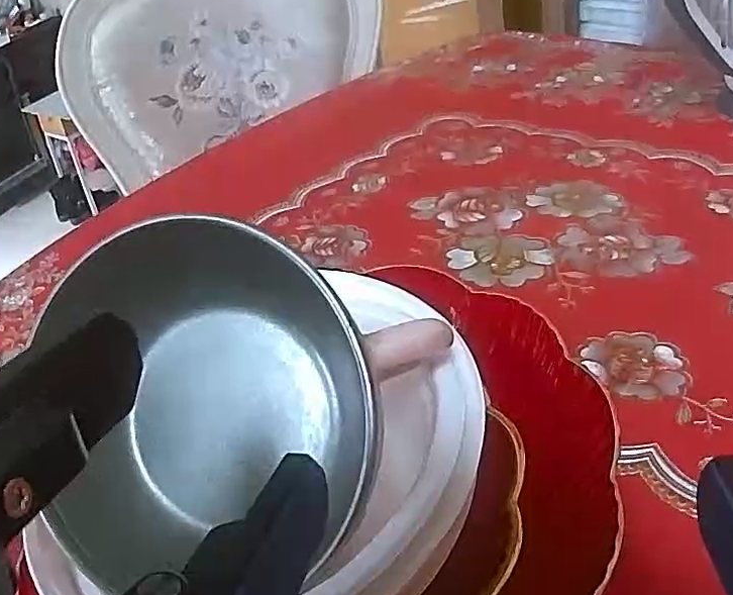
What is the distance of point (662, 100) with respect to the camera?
0.48 m

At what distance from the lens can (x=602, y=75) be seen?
560 mm

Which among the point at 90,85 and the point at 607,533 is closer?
the point at 607,533

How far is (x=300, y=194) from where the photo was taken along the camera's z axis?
444mm

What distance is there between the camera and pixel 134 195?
517 millimetres

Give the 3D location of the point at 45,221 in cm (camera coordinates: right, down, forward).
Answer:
(-150.4, -33.6, 259.8)

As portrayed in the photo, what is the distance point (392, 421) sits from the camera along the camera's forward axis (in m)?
0.16

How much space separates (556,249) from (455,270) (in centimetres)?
5.7

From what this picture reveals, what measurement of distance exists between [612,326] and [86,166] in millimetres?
2551

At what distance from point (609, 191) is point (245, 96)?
64.4cm

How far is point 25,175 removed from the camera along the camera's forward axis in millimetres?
2900

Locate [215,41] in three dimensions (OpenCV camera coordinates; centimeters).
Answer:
(-23.0, -35.7, 82.4)

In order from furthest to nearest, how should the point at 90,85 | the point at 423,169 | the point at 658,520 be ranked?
1. the point at 90,85
2. the point at 423,169
3. the point at 658,520

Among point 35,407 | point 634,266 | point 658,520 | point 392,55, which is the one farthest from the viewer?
point 392,55

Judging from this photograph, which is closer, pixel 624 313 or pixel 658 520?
pixel 658 520

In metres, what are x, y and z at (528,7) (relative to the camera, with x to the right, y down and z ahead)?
(0.290, -0.565, 1.086)

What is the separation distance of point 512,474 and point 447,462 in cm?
4.7

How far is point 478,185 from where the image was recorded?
40.5 centimetres

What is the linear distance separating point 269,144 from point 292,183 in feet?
0.32

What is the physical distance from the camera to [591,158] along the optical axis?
1.344 feet

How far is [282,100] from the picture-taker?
2.920 feet

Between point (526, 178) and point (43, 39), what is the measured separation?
10.806 feet

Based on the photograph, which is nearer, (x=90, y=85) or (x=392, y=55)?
(x=90, y=85)
